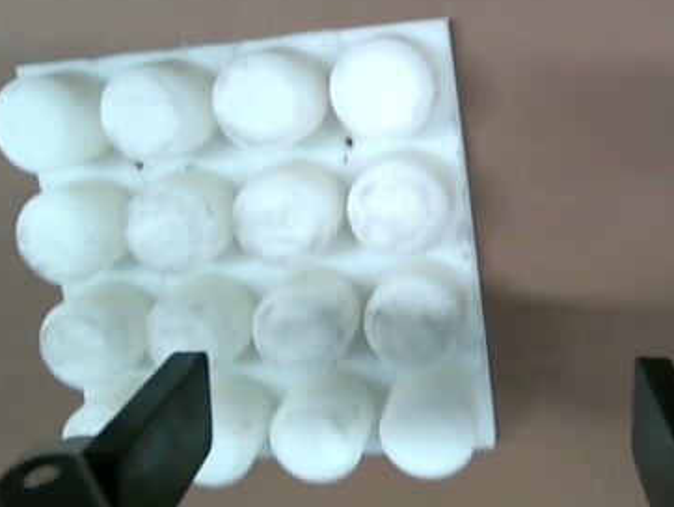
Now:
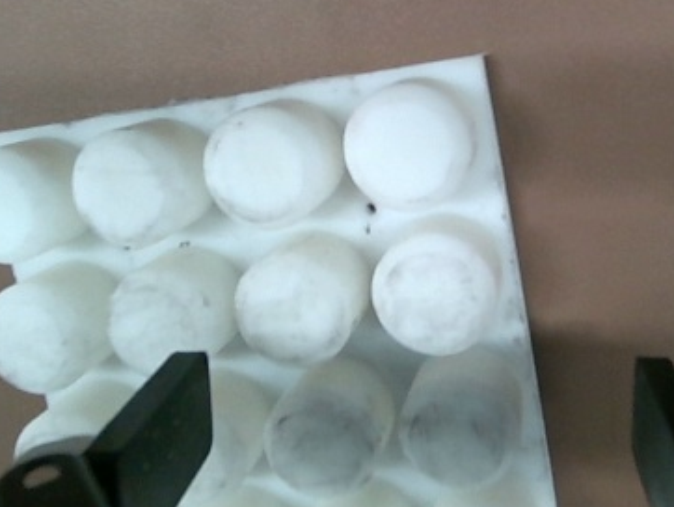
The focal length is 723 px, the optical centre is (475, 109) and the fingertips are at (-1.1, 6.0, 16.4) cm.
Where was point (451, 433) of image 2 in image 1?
[407, 324]
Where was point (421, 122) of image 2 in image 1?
[394, 68]
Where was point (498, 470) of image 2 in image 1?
[443, 356]
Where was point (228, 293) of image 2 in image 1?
[227, 206]
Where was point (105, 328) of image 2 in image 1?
[123, 230]
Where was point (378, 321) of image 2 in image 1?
[351, 231]
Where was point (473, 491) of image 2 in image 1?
[423, 371]
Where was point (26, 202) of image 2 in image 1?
[61, 122]
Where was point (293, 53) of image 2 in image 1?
[289, 9]
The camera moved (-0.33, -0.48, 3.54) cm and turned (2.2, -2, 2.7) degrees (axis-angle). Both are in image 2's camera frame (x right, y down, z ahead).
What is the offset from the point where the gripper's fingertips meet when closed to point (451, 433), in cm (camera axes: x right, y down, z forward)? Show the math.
Same point in image 1: (407, 324)
Lens distortion: small
Corrected for the turn = (407, 324) rotated by (-2.2, 2, -2.7) degrees = (443, 356)
Parallax in y = 356 - 433 = -77 px
Pixels from centre = 356 - 109 = 247 px
Depth = (focal length * move down - pixels from centre * move ahead) / parallax = (723 * (-0.48) - 247 * 3.54) / (-77) = (-347.04 - 874.38) / (-77) = -1221.42 / (-77) = 15.9 cm
Right of the camera = (x - centre x) * depth / focal length = (451 - 475) * 15.9 / 723 = -0.5 cm
Down from the camera = (y - centre y) * depth / focal length = (433 - 109) * 15.9 / 723 = 7.1 cm
From the fingertips = (right, down, depth) - fingertips = (-0.5, 7.1, 15.9) - (-1.1, 6.0, 16.4) = (0.6, 1.1, -0.5) cm
Would closing now pinch that exact spot? maybe
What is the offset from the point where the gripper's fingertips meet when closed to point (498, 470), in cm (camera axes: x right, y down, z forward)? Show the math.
Same point in image 1: (443, 356)
Lens distortion: small
Corrected for the turn = (443, 356) rotated by (-2.2, 2, -2.7) degrees = (480, 388)
Parallax in y = 388 - 470 = -82 px
Pixels from centre = 388 - 109 = 279 px
Depth = (focal length * move down - pixels from centre * move ahead) / parallax = (723 * (-0.48) - 279 * 3.54) / (-82) = (-347.04 - 987.66) / (-82) = -1334.7 / (-82) = 16.3 cm
Right of the camera = (x - centre x) * depth / focal length = (498 - 475) * 16.3 / 723 = 0.5 cm
Down from the camera = (y - centre y) * depth / focal length = (470 - 109) * 16.3 / 723 = 8.1 cm
From the fingertips = (right, down, depth) - fingertips = (0.5, 8.1, 16.3) - (-1.1, 6.0, 16.4) = (1.6, 2.1, -0.1) cm
Would closing now pinch that exact spot? no
